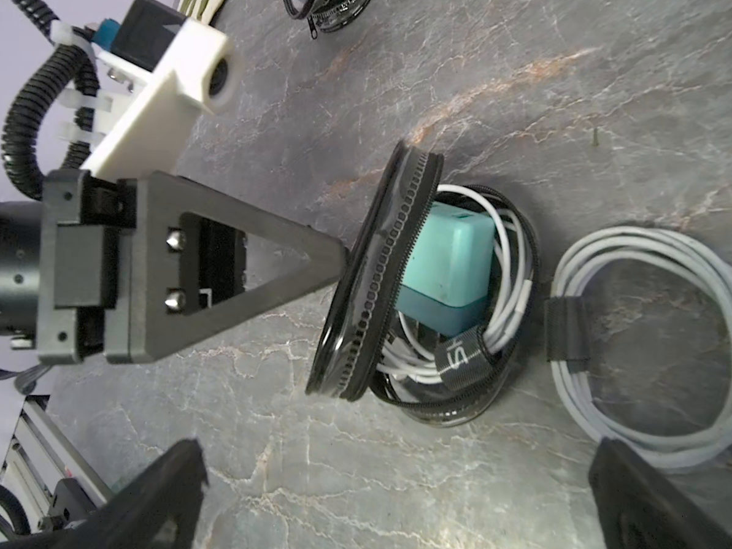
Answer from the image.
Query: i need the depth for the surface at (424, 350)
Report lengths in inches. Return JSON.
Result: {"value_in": 7.4}
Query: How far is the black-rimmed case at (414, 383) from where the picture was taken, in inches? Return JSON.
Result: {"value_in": 7.6}
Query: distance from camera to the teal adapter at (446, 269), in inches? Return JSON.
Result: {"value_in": 6.4}
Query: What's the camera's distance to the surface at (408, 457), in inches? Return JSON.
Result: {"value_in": 8.0}
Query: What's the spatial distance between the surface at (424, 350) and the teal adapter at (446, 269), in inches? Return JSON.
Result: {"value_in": 1.6}
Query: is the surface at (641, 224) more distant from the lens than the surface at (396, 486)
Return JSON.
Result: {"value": false}
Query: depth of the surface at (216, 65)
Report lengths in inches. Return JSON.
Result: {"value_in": 7.0}
